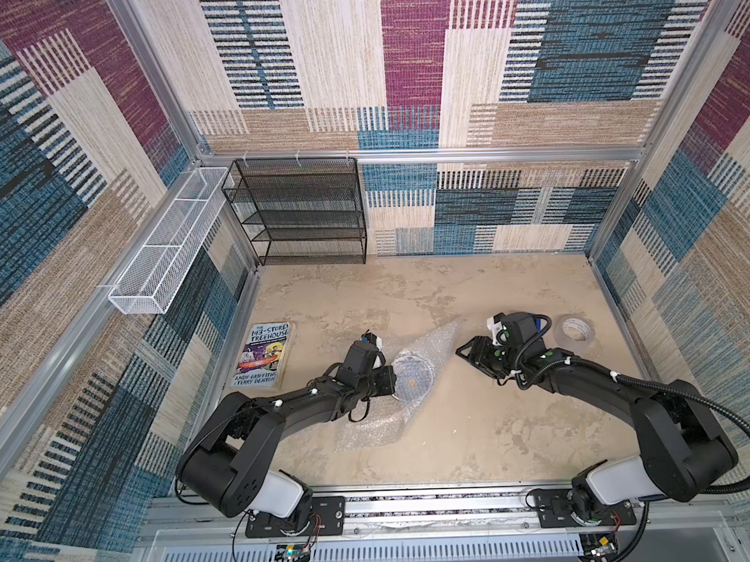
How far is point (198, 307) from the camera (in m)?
0.958
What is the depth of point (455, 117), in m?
0.899
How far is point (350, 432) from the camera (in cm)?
85.3
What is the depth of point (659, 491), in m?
0.492
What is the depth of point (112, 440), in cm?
67.9
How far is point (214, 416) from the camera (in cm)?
47.2
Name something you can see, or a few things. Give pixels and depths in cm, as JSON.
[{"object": "colourful treehouse book", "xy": [265, 346], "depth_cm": 99.2}, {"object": "black wire shelf rack", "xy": [292, 210], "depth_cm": 112.1}, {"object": "white wire mesh basket", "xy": [155, 275], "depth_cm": 72.9}, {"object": "aluminium front rail frame", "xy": [436, 524], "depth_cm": 74.5}]
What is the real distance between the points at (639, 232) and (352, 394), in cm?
92.1
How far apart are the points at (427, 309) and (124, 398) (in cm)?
75.0
